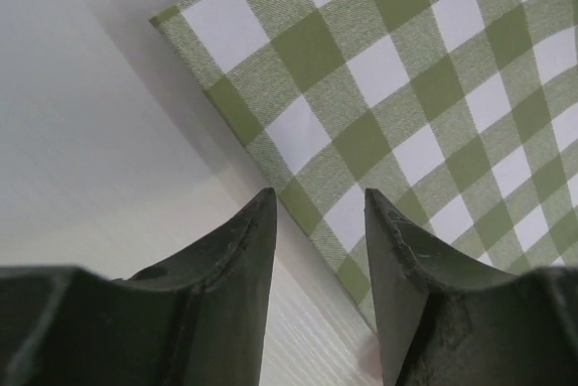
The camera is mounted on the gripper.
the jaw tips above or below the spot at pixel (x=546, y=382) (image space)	above
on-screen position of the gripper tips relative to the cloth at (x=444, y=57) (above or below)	below
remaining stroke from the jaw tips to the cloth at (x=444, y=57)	2.9 in
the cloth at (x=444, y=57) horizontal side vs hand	right
